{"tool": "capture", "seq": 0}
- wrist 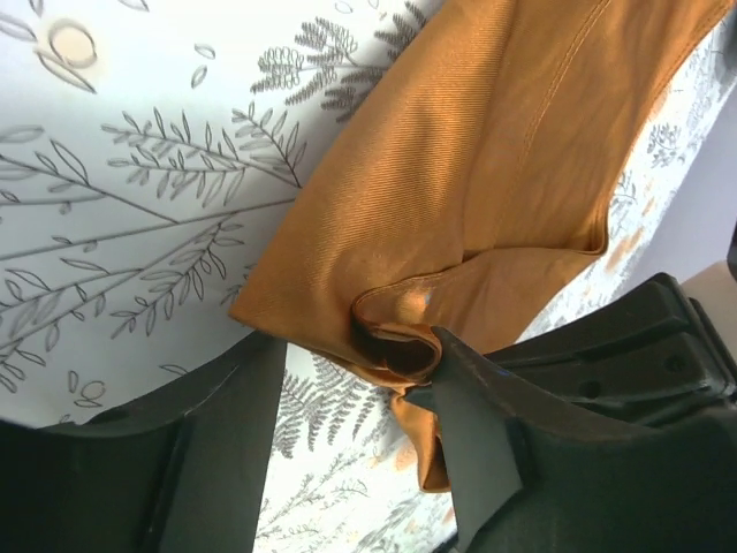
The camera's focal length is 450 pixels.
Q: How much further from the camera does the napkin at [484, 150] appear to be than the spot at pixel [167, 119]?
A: 0.085 m.
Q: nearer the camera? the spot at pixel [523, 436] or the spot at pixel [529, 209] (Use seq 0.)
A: The spot at pixel [523, 436].
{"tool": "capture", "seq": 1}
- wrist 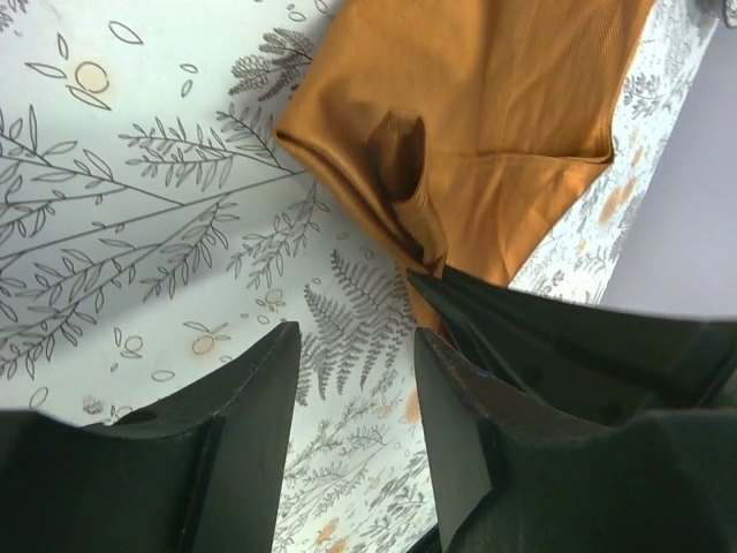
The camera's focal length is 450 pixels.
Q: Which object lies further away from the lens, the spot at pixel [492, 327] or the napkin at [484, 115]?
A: The napkin at [484, 115].
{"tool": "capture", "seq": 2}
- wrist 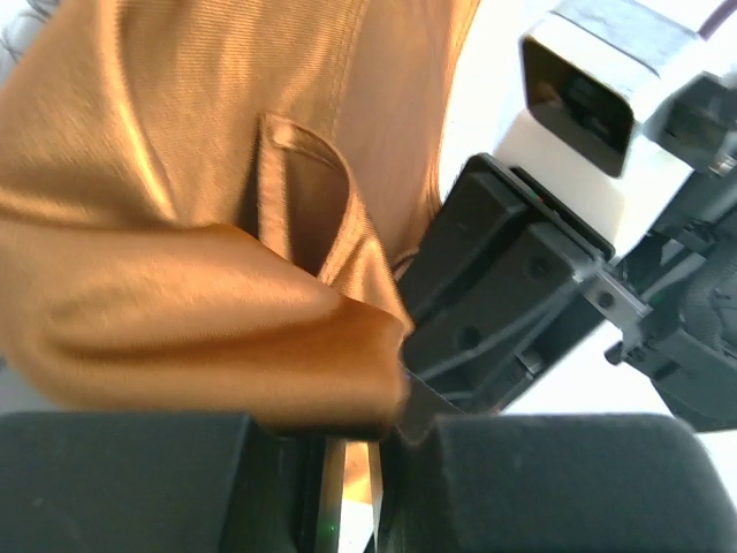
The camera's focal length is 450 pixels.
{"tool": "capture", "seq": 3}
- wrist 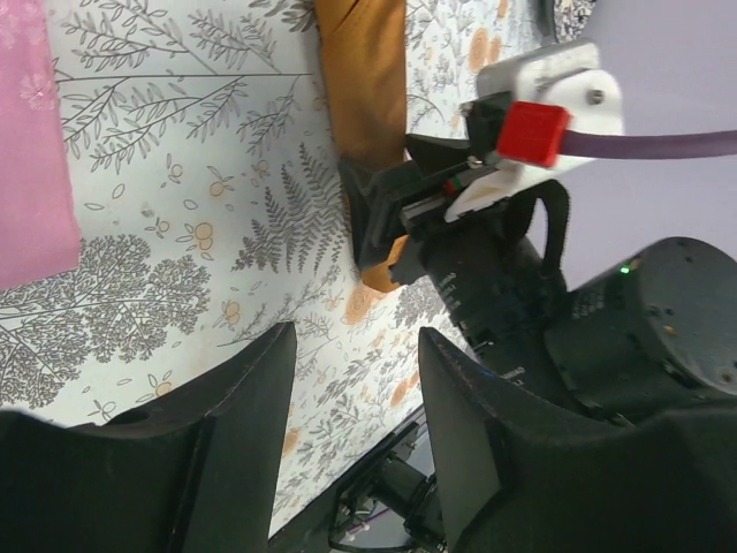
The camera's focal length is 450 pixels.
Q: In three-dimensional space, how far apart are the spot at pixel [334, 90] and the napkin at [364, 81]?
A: 0.019 m.
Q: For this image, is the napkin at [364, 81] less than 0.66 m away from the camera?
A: Yes.
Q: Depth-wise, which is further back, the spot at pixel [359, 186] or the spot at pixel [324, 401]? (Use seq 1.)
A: The spot at pixel [324, 401].
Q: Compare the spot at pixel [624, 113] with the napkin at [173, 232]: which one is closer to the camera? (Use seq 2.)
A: The napkin at [173, 232].
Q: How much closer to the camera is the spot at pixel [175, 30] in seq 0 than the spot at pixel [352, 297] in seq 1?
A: 0.131 m.
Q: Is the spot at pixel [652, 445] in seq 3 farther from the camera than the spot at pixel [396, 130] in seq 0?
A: No.
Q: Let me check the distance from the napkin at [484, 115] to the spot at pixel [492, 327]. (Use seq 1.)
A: 0.115 m.
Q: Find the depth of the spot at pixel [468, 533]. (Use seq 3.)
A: 0.082 m.
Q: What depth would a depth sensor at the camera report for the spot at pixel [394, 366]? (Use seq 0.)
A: 0.167 m.
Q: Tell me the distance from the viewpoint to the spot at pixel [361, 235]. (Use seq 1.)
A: 0.209 m.
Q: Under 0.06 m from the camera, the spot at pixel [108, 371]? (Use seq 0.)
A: No.
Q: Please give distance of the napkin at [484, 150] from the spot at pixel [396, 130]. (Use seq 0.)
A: 0.066 m.
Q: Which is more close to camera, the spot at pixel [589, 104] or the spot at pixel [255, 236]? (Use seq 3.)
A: The spot at pixel [589, 104].
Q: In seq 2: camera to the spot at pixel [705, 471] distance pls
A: 0.031 m.
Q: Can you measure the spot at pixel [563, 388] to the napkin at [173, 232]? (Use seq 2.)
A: 0.671 m.
